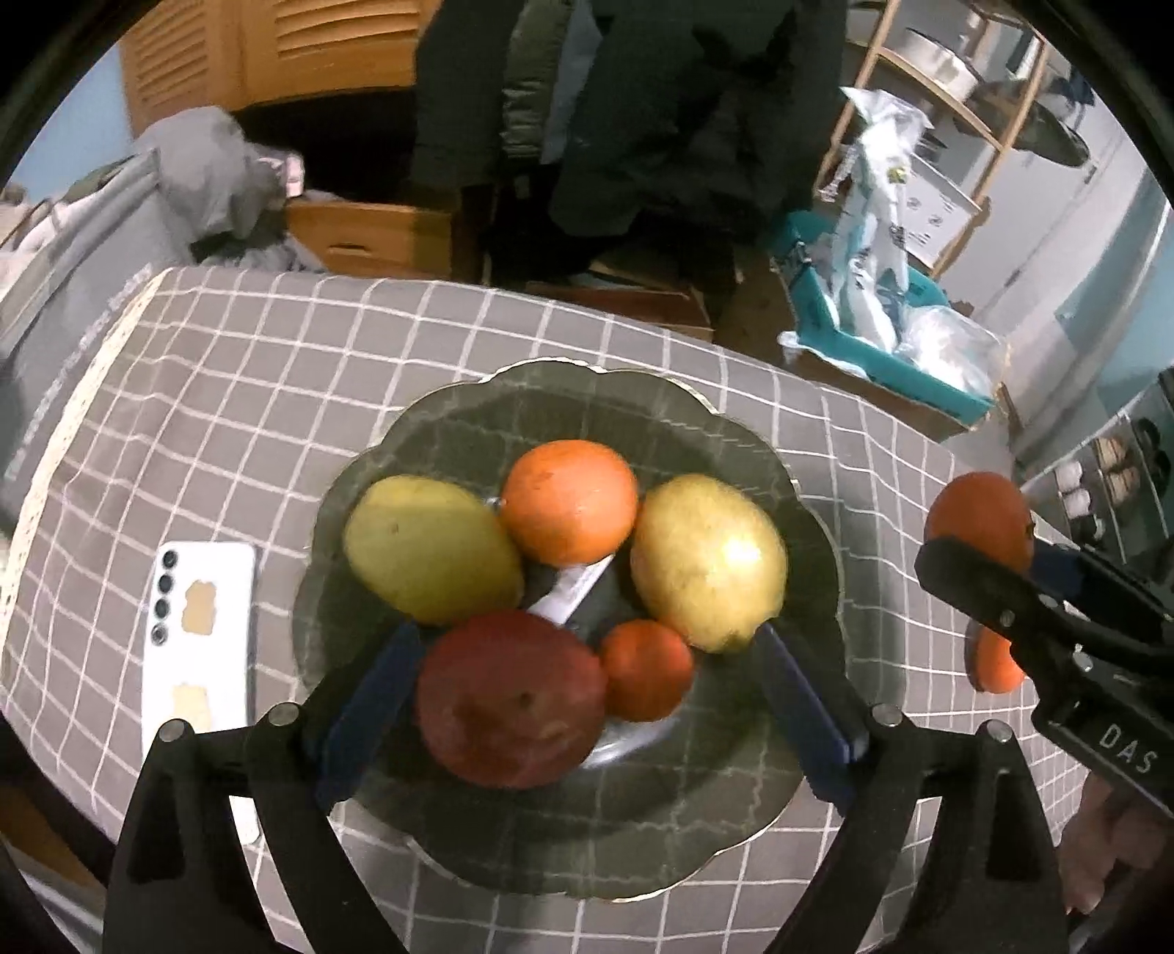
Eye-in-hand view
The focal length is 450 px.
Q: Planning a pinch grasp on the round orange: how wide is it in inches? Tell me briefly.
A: Maybe 2.4 in.
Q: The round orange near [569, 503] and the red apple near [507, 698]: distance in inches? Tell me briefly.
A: Somewhere around 3.2 in.
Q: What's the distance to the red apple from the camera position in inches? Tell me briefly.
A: 5.4 in.
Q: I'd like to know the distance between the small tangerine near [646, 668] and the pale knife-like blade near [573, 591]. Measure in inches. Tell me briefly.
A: Roughly 2.5 in.
